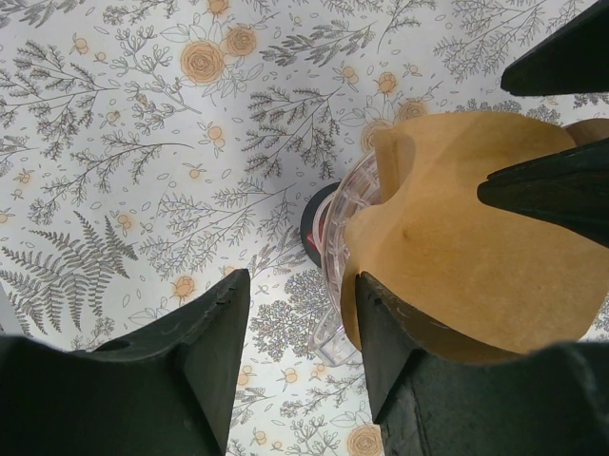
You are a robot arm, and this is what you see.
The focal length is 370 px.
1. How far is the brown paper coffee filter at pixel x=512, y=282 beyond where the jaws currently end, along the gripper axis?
0.007 m
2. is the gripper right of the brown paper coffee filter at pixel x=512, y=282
no
